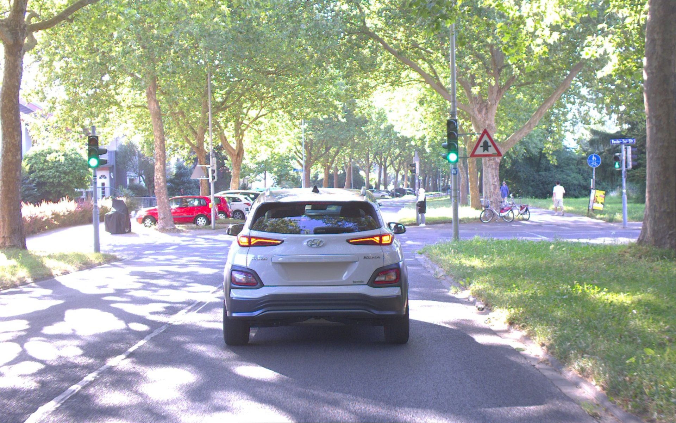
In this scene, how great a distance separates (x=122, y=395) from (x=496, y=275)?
11105 millimetres

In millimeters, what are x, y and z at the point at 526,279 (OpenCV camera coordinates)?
(2873, 1074, 18137)

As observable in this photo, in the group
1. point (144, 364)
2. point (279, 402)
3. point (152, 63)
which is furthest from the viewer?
point (152, 63)

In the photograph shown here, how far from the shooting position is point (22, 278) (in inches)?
882

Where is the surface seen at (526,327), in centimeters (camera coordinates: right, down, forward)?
(202, 126, 1280)

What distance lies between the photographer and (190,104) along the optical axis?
192 ft

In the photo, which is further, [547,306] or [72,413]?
[547,306]

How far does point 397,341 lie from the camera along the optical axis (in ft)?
37.3

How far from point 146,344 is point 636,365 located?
5413 millimetres

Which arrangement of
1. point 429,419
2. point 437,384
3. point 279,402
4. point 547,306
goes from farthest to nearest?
point 547,306
point 437,384
point 279,402
point 429,419

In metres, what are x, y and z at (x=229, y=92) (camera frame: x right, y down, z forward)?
(-5.86, -6.22, 66.18)

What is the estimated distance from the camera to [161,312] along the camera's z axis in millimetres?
15960

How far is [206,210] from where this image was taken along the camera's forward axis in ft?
190

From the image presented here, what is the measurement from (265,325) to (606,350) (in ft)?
10.0

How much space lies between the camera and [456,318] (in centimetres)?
1467

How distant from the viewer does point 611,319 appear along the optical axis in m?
12.3

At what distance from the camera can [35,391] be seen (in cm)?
954

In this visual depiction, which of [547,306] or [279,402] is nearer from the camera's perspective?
[279,402]

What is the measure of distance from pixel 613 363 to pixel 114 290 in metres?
12.0

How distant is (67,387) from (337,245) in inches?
109

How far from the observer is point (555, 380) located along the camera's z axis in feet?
31.9

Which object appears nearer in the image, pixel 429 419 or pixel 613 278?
pixel 429 419

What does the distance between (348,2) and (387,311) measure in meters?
38.3
